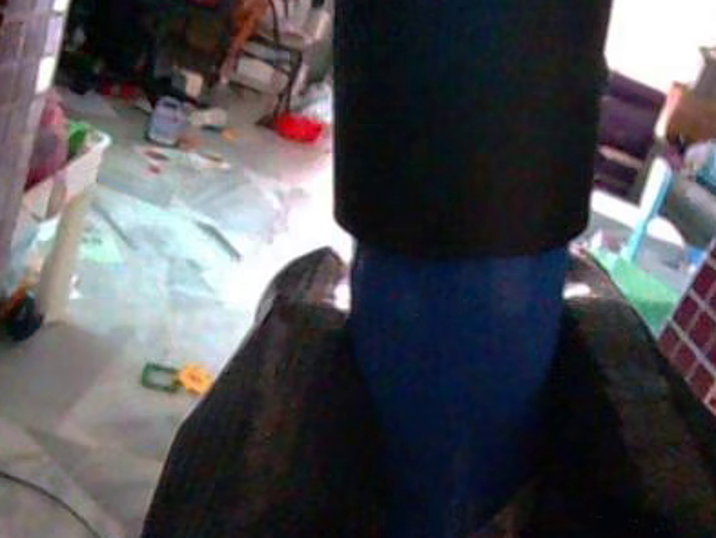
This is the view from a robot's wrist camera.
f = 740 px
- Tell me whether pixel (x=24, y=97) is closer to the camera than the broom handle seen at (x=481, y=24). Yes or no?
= no
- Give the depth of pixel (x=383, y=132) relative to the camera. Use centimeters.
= 6.1
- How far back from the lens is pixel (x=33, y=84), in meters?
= 0.810
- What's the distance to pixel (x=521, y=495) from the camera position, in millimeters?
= 73
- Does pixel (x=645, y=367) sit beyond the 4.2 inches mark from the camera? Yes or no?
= no
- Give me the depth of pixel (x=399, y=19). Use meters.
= 0.058
